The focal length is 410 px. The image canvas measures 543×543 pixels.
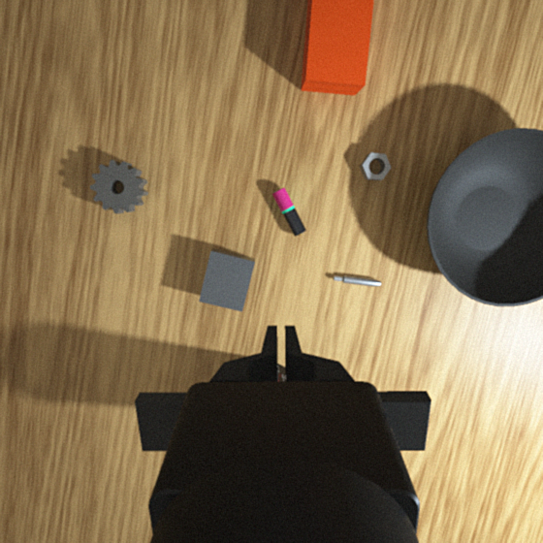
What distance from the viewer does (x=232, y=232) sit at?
0.434 m

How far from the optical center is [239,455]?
102 millimetres

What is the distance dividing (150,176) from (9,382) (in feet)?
0.895

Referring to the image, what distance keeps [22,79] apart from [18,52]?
25 mm

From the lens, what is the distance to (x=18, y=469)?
465mm

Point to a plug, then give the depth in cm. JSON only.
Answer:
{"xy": [357, 280], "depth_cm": 44.1}

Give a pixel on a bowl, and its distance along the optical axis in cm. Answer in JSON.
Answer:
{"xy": [492, 219], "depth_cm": 44.2}

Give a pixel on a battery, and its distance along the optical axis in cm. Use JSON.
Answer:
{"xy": [289, 211], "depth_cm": 41.9}

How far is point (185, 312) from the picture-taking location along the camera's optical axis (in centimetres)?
44.5

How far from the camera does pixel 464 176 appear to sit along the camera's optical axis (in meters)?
0.427

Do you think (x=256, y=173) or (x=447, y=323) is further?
(x=447, y=323)

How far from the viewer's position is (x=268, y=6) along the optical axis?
400mm

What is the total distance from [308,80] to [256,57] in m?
0.066

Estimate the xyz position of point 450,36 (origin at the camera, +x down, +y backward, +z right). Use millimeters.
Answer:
(-236, -413, 180)

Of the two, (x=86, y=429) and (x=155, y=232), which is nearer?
(x=155, y=232)

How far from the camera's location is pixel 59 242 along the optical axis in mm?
426

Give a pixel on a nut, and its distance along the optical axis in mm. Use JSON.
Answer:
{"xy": [383, 165], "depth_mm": 421}

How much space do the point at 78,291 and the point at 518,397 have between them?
1.682 ft

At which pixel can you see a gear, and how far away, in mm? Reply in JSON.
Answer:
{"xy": [110, 187], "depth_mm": 402}

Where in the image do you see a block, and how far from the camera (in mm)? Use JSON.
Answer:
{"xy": [227, 279], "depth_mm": 417}

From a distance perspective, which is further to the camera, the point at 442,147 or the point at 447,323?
the point at 447,323

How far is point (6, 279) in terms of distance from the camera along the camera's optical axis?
16.92 inches

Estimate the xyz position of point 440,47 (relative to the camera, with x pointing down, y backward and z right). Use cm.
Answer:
(-22.5, -41.5, 17.1)
